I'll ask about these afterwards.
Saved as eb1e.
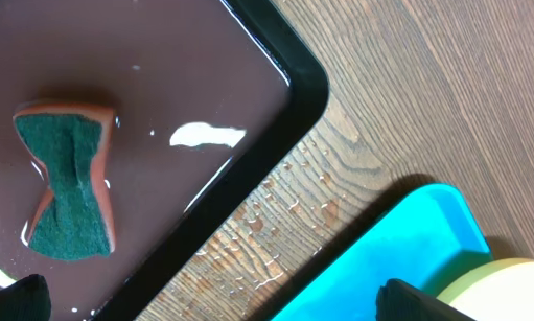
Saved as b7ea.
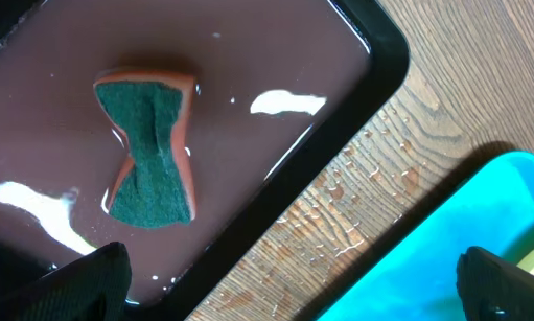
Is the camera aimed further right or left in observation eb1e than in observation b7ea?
right
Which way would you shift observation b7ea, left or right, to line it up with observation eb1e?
left
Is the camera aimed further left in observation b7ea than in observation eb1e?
yes
